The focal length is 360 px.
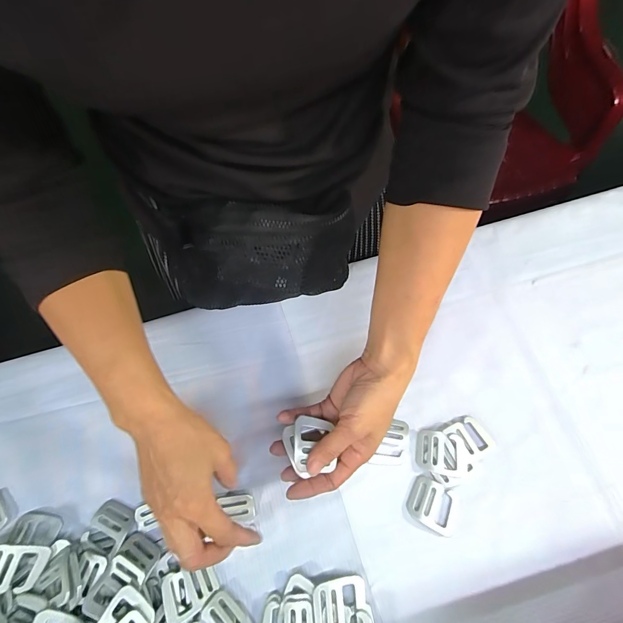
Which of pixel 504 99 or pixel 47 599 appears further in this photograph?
pixel 47 599

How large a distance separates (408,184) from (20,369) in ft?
1.54

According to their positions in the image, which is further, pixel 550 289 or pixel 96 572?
pixel 550 289

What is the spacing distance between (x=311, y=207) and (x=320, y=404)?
18.8cm

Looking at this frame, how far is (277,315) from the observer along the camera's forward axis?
43.0 cm

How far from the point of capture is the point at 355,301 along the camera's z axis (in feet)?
1.40

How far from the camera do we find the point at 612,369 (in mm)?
393

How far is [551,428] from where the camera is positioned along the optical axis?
14.79 inches

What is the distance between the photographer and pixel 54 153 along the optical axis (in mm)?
256

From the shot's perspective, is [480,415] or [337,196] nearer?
[337,196]

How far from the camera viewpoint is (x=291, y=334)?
42.2 cm

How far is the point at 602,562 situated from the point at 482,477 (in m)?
0.12

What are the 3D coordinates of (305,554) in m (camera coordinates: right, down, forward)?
(-0.006, 0.227, 0.338)

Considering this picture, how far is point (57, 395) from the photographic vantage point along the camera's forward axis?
405 mm

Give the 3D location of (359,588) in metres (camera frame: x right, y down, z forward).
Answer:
(0.043, 0.245, 0.321)

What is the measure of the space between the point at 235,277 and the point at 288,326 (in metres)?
0.12

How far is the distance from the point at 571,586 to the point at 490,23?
43.4 centimetres

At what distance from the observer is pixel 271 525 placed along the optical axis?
1.147 ft

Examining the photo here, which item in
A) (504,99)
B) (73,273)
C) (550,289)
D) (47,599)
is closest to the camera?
(504,99)

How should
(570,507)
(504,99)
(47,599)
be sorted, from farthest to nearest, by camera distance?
(570,507) > (47,599) > (504,99)

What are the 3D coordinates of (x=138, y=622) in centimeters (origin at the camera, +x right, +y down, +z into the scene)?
(-14.2, 25.5, 29.8)

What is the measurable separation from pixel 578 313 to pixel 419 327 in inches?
9.95

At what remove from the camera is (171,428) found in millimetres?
273
